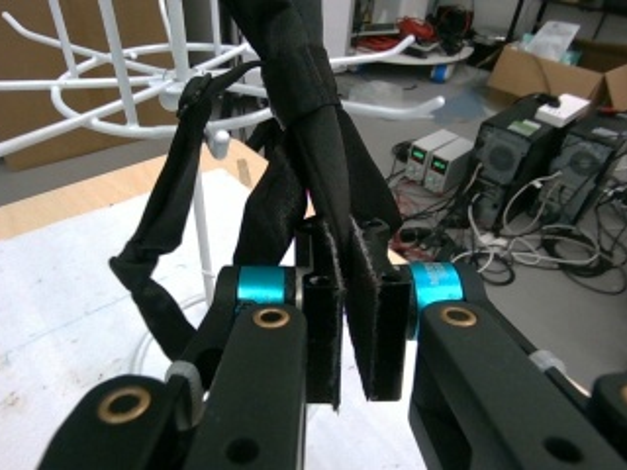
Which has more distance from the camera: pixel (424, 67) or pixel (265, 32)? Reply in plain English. I think pixel (424, 67).
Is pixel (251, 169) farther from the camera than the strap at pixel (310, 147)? Yes
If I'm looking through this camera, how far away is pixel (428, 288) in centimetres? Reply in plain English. Approximately 8.5 cm.
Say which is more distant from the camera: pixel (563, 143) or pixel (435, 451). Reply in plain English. Probably pixel (563, 143).
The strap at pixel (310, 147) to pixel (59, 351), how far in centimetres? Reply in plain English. I get 29.7 cm.
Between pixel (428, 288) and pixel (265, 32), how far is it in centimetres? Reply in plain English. 6.9 cm
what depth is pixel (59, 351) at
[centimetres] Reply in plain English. Roughly 30.4 cm.
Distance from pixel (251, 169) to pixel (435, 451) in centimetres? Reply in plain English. Looks like 50.5 cm.
